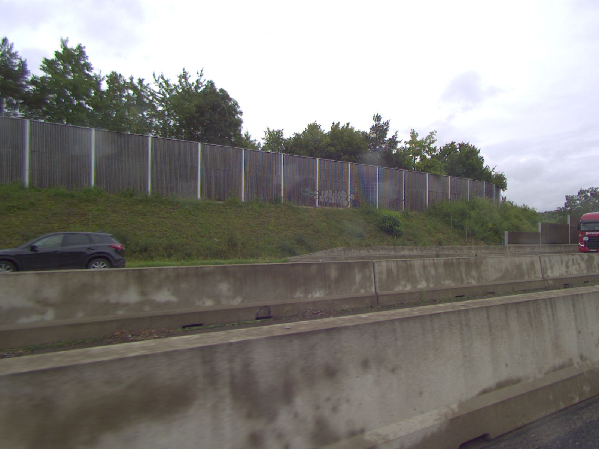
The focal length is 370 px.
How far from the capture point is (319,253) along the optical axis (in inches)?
979

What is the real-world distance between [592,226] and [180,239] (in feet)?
119

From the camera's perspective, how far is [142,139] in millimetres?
30782

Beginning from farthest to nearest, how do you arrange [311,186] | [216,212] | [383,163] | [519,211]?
[519,211] → [383,163] → [311,186] → [216,212]

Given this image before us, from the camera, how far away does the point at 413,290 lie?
777 cm

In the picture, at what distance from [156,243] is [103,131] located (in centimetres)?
1931

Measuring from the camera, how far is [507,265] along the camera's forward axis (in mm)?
9443

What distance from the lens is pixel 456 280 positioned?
8.49 metres

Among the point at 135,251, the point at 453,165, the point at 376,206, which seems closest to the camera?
the point at 135,251

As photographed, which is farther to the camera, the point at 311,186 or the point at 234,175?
the point at 311,186

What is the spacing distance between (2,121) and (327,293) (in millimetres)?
30152

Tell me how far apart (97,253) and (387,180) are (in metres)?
34.7

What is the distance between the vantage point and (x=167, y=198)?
30.2 m

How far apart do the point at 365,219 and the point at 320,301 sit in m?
31.4

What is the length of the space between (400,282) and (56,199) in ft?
87.2

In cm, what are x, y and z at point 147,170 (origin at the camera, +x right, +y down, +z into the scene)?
(-1245, -427, 3088)

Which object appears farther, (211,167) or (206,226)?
(211,167)

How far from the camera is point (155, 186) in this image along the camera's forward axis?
102 ft

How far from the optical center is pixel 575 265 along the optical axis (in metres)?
11.1

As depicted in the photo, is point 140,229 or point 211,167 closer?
point 140,229

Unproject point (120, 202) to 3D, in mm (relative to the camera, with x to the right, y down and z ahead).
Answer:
(-13241, -1553, 28032)

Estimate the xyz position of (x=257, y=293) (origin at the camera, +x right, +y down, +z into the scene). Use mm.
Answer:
(-692, 1097, 6120)

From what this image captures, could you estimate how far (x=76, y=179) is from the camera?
28.6 meters
